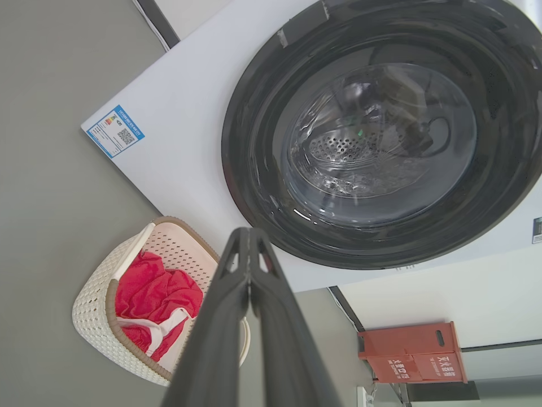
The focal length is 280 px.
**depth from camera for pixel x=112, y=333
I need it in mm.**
around 346 millimetres

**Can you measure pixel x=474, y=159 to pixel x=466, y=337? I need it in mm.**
around 1595 millimetres

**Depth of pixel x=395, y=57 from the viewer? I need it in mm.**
around 355 millimetres

